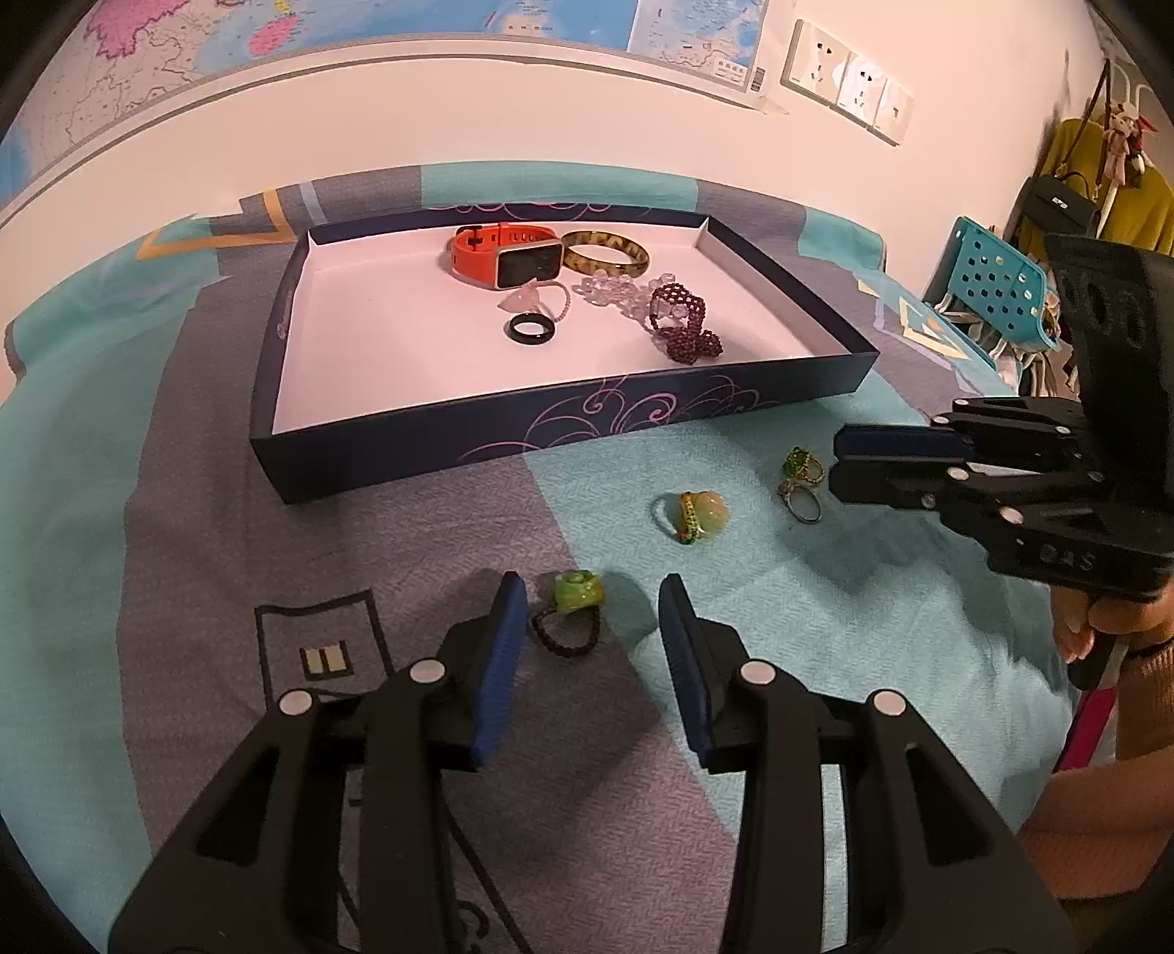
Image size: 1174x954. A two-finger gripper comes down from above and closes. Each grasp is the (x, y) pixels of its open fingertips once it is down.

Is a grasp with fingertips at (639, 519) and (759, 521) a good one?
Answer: Yes

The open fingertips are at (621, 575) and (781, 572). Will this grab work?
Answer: No

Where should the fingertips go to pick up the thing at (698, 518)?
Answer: [[621, 506], [772, 526]]

